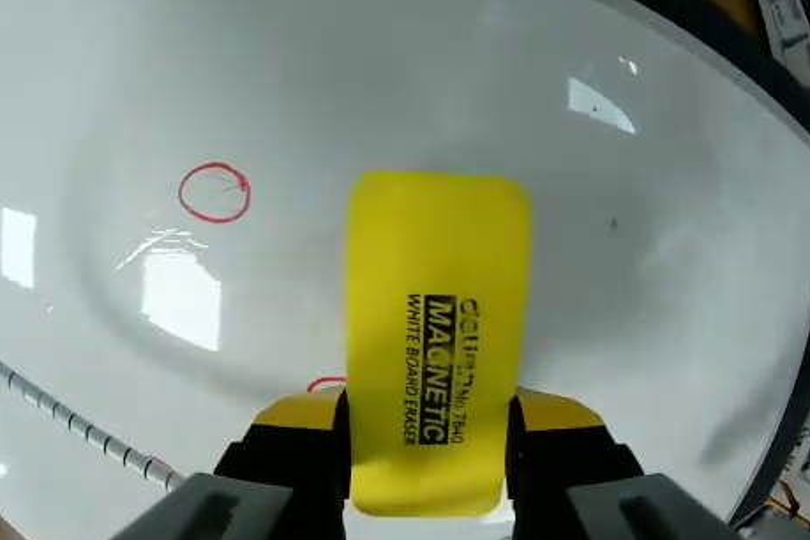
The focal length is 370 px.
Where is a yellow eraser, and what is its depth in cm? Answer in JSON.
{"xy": [438, 263], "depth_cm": 9.3}
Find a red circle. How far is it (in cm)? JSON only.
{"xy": [210, 166], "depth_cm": 13.7}
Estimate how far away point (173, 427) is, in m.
0.14
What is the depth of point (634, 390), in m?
0.17
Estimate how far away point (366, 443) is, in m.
0.09
